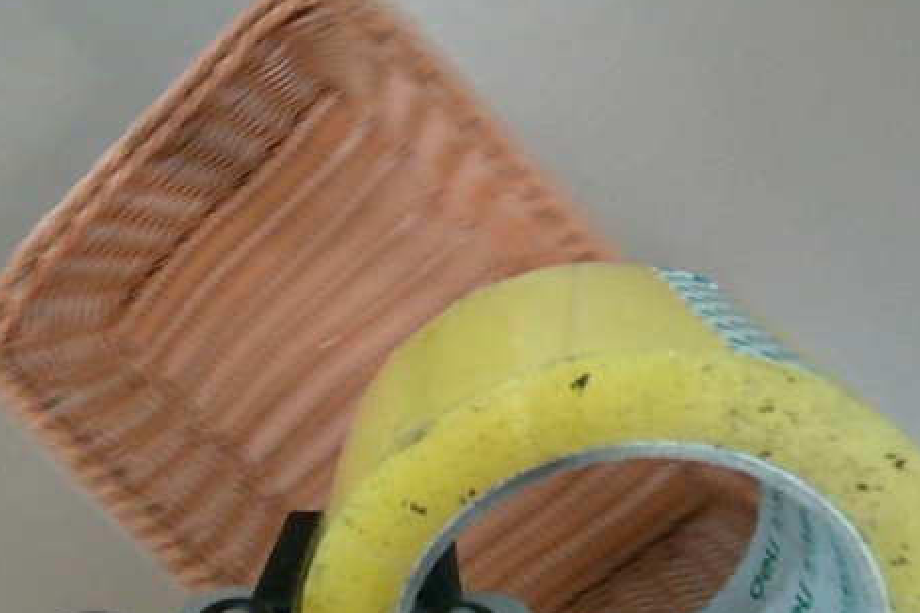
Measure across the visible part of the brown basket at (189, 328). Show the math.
Physical size ≈ 24.4 cm
Opposite edges: (66, 464), (473, 94)
Size in pixels = √((473 − 66)² + (464 − 94)²) = 550 px
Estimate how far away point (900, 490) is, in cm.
11.1
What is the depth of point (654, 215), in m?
0.373
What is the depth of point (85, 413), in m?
0.371
